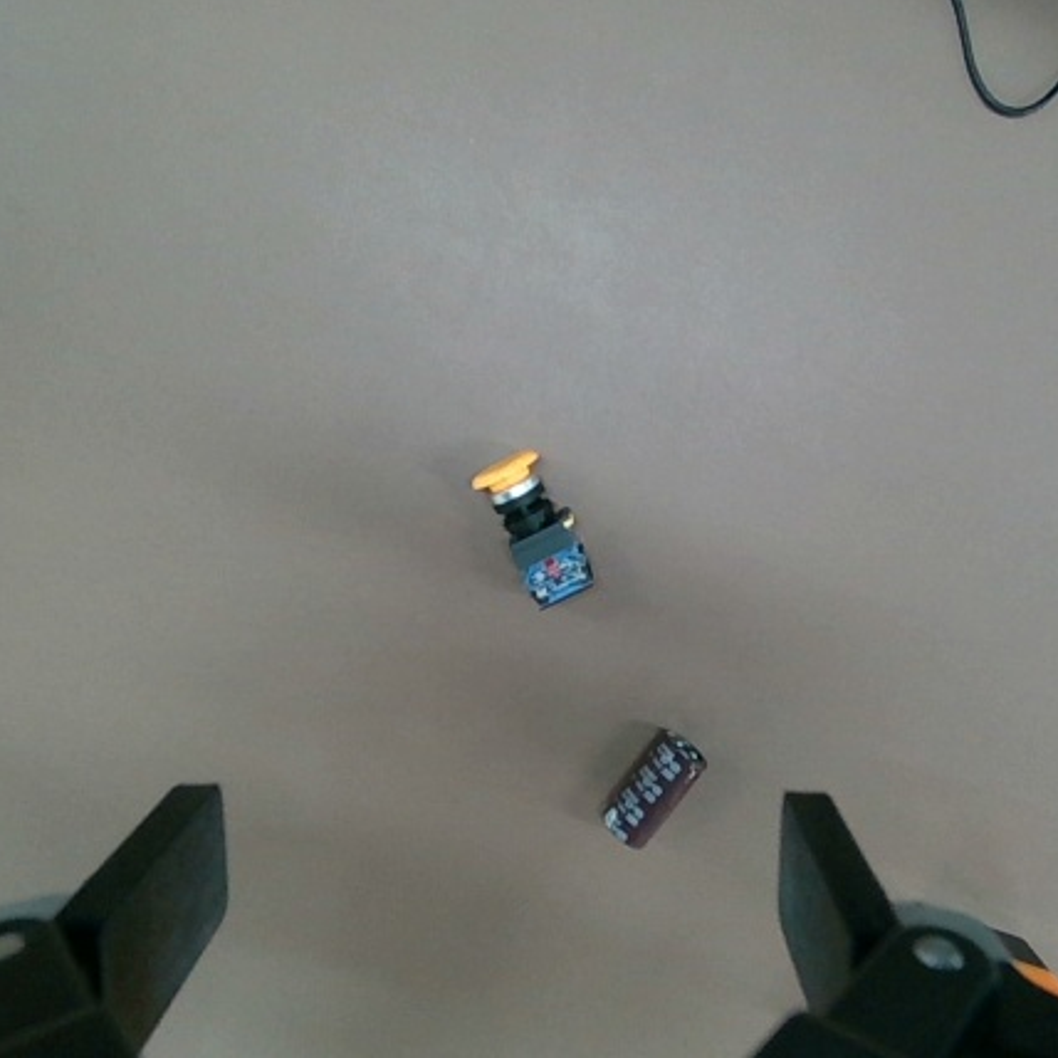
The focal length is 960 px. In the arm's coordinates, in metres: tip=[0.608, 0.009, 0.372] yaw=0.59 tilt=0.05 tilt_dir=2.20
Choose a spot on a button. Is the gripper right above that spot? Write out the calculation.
Button: pixel (532, 517)
Going straight down, the gripper lands at: (549, 535)
Offset right in the image ≈ -0.010 m
Offset up in the image ≈ 0.009 m
Image right, in the arm's axes = (cos(yaw), sin(yaw)) = (cos(0.59), sin(0.59)) = (0.831, 0.556)
Image up, in the arm's axes = (-sin(yaw), cos(yaw)) = (-0.556, 0.831)
Move = offset right × image right + offset up × image up = -0.010 × (0.831, 0.556) + 0.009 × (-0.556, 0.831) = (-0.013, 0.002) m
Target = tip + move = (0.608, 0.009) + (-0.013, 0.002) = (0.595, 0.011) m
Length of the move = √((-0.013)² + 0.002²) = 0.013 m
Lined up (within 0.02 m)? 0.013 < 0.02, so yes
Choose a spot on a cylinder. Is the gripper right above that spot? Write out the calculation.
Cylinder: pixel (656, 789)
Going straight down, the gripper lands at: (549, 535)
Offset right in the image ≈ 0.055 m
Offset up in the image ≈ -0.143 m
Image right, in the arm's axes = (cos(yaw), sin(yaw)) = (cos(0.59), sin(0.59)) = (0.831, 0.556)
Image up, in the arm's axes = (-sin(yaw), cos(yaw)) = (-0.556, 0.831)
Move = offset right × image right + offset up × image up = 0.055 × (0.831, 0.556) + (-0.143) × (-0.556, 0.831) = (0.125, -0.088) m
Target = tip + move = (0.608, 0.009) + (0.125, -0.088) = (0.733, -0.079) m
Length of the move = √(0.125² + (-0.088)²) = 0.153 m
Lined up (within 0.02 m)? 0.153 ≥ 0.02, so no
